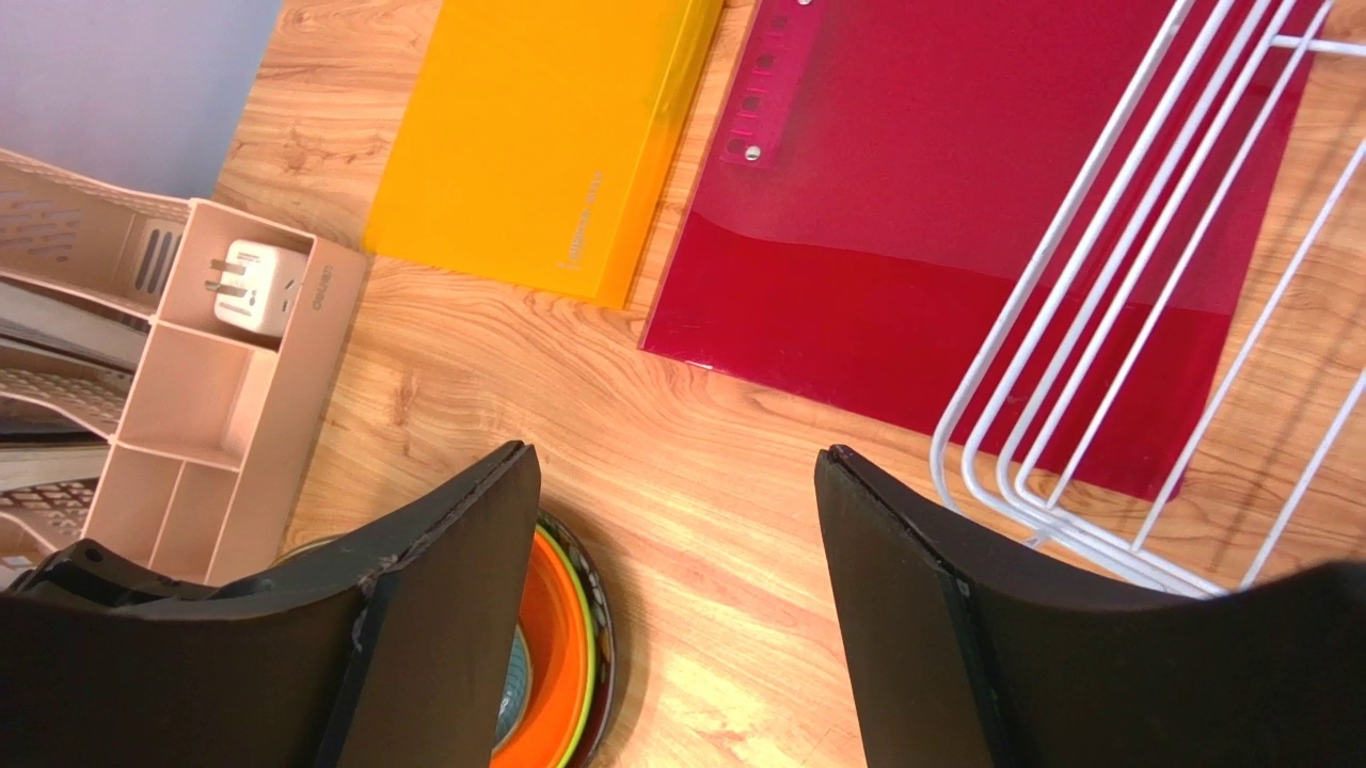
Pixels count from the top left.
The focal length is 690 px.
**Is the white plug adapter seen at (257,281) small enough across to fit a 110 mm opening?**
Yes.

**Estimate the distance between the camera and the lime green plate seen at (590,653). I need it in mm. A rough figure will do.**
Maybe 319 mm.

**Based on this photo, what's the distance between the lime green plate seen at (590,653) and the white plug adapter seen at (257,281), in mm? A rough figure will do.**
Approximately 322 mm.

